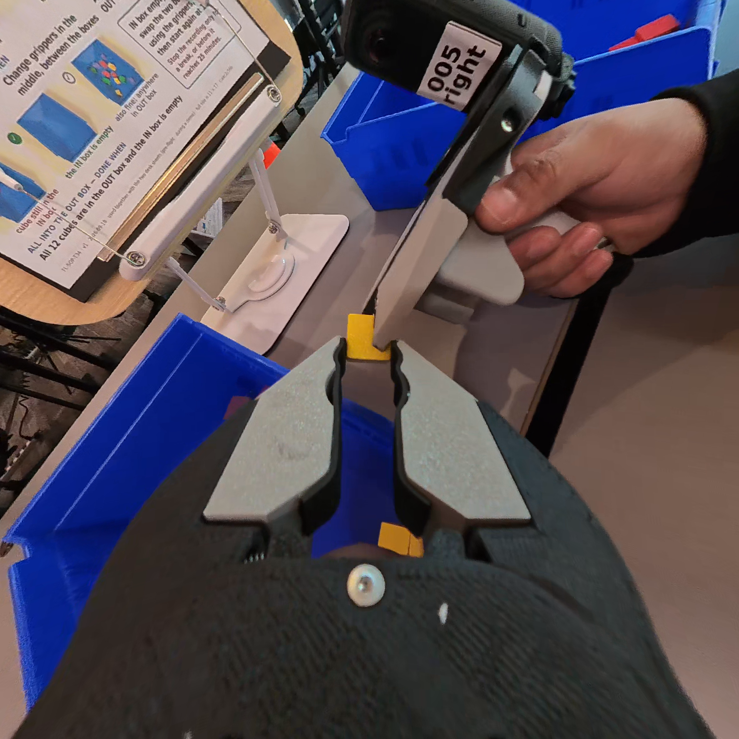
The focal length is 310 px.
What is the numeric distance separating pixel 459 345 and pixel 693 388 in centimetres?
14.1

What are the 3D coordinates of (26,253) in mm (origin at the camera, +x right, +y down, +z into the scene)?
(-240, -81, 217)

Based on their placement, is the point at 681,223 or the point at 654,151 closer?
the point at 654,151

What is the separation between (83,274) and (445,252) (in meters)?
0.271

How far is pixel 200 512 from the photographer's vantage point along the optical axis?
64 millimetres

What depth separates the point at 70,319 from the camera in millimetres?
236

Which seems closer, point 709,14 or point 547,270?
point 547,270

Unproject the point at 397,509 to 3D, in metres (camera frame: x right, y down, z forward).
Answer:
(0.007, 0.035, 0.079)

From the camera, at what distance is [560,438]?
198 millimetres

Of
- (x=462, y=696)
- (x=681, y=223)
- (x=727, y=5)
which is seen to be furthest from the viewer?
(x=727, y=5)

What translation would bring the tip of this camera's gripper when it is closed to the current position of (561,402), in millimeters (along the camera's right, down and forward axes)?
(130, 37, 56)

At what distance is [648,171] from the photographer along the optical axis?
144mm

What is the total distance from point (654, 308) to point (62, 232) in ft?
1.379

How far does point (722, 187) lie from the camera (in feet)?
0.486

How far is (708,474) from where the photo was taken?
16.3 cm

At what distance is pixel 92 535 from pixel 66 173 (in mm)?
287

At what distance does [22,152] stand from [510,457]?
349mm

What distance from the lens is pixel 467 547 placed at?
2.53 inches

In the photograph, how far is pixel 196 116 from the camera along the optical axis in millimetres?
260

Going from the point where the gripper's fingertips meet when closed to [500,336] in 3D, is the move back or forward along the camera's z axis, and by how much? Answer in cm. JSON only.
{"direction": "forward", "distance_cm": 9.4}

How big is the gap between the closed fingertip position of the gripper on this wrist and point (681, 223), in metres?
0.177

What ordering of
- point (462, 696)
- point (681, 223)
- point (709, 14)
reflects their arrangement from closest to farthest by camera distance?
1. point (462, 696)
2. point (681, 223)
3. point (709, 14)

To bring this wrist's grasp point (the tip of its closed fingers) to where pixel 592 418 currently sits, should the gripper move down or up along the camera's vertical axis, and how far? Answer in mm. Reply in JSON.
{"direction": "down", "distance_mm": 46}

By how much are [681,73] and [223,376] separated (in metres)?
0.401

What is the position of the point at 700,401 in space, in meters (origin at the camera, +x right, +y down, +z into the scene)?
(0.189, 0.018, 0.177)

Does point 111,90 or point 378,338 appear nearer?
point 378,338

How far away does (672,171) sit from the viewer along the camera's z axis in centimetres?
14.4
